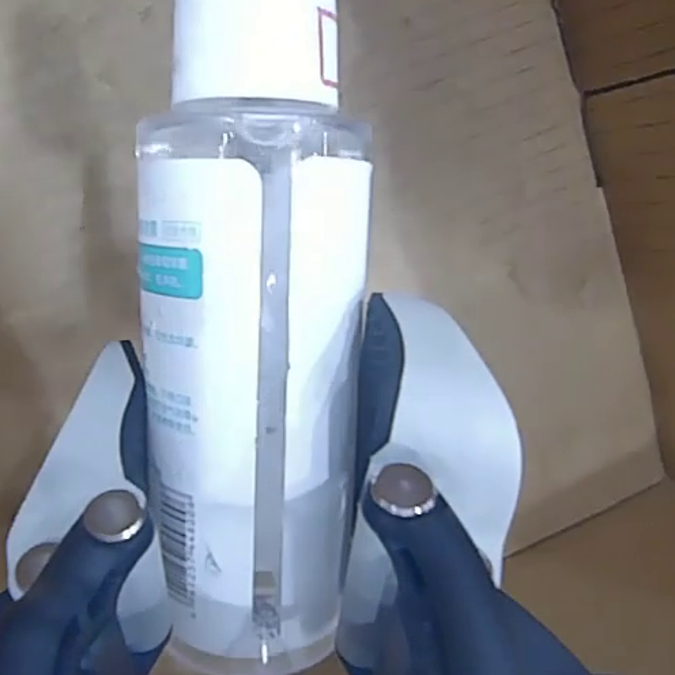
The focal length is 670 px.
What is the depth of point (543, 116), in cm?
21.5
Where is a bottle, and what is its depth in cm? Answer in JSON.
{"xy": [253, 181], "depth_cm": 9.3}
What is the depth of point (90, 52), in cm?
18.8
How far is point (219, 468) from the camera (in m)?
0.102
